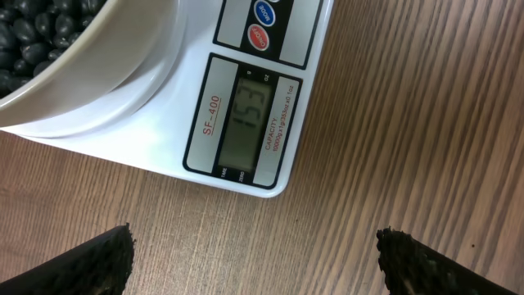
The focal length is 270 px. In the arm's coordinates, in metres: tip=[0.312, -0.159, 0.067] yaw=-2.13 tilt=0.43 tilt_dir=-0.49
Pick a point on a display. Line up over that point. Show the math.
Display: at (251, 102)
Where the gripper would land: (265, 196)
Offset right in the image ≈ -0.008 m
Offset up in the image ≈ 0.059 m
Image right, in the arm's axes = (cos(yaw), sin(yaw)) = (cos(-2.13), sin(-2.13)) = (-0.531, -0.848)
Image up, in the arm's axes = (-sin(yaw), cos(yaw)) = (0.848, -0.531)
Move = offset right × image right + offset up × image up = -0.008 × (-0.531, -0.848) + 0.059 × (0.848, -0.531) = (0.054, -0.025) m
Goal = tip + move = (0.312, -0.159) + (0.054, -0.025) = (0.366, -0.184) m
Length of the move = √(0.054² + (-0.025)²) = 0.060 m
Lined up to begin with (within 0.02 m)? 0.060 ≥ 0.02, so no
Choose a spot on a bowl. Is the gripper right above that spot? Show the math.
Bowl: at (106, 54)
Where the gripper would land: (265, 196)
Offset right in the image ≈ -0.047 m
Offset up in the image ≈ 0.062 m
Image right, in the arm's axes = (cos(yaw), sin(yaw)) = (cos(-2.13), sin(-2.13)) = (-0.531, -0.848)
Image up, in the arm's axes = (-sin(yaw), cos(yaw)) = (0.848, -0.531)
Move = offset right × image right + offset up × image up = -0.047 × (-0.531, -0.848) + 0.062 × (0.848, -0.531) = (0.078, 0.007) m
Goal = tip + move = (0.312, -0.159) + (0.078, 0.007) = (0.390, -0.152) m
Length of the move = √(0.078² + 0.007²) = 0.078 m
Lined up (within 0.02 m)? 0.078 ≥ 0.02, so no
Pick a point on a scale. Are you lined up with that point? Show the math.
Scale: at (199, 121)
Where the gripper would land: (265, 196)
Offset right in the image ≈ -0.037 m
Offset up in the image ≈ 0.046 m
Image right, in the arm's axes = (cos(yaw), sin(yaw)) = (cos(-2.13), sin(-2.13)) = (-0.531, -0.848)
Image up, in the arm's axes = (-sin(yaw), cos(yaw)) = (0.848, -0.531)
Move = offset right × image right + offset up × image up = -0.037 × (-0.531, -0.848) + 0.046 × (0.848, -0.531) = (0.059, 0.007) m
Goal = tip + move = (0.312, -0.159) + (0.059, 0.007) = (0.371, -0.152) m
Length of the move = √(0.059² + 0.007²) = 0.059 m
Lined up (within 0.02 m)? 0.059 ≥ 0.02, so no
